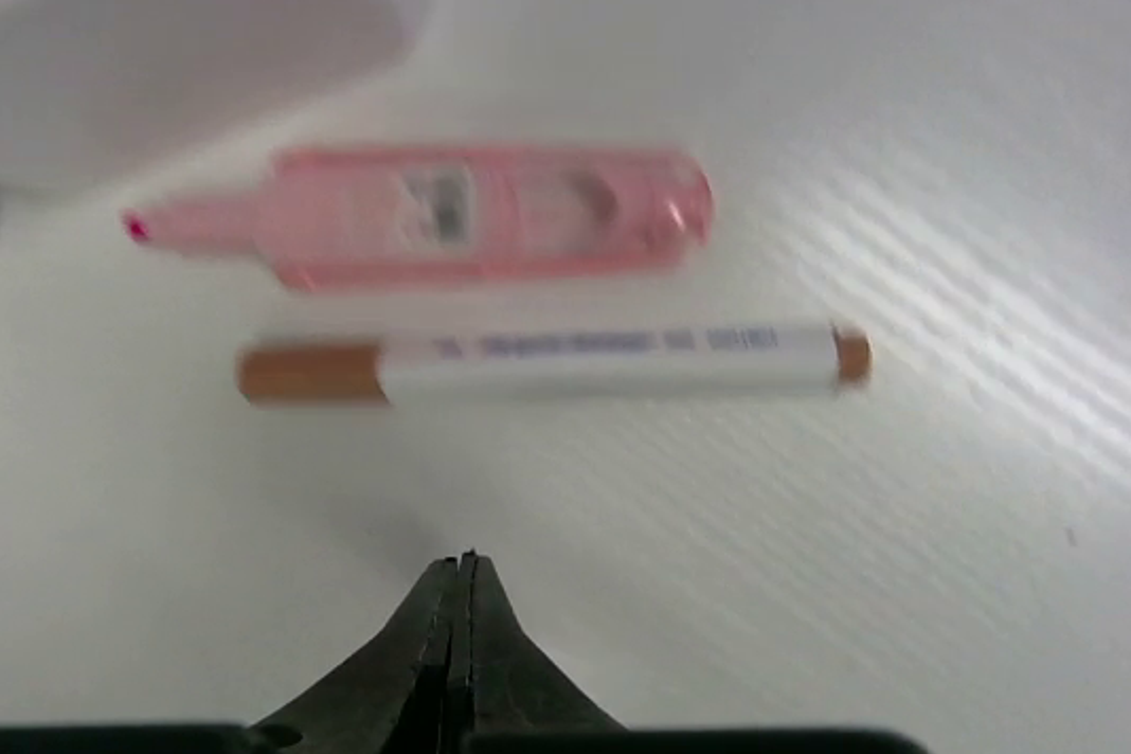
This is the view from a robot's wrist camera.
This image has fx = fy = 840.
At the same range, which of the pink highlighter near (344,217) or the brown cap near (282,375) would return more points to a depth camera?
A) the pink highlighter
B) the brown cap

A

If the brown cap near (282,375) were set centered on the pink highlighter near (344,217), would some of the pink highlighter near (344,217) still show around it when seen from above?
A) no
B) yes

B

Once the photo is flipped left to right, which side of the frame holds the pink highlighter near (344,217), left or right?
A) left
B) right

B

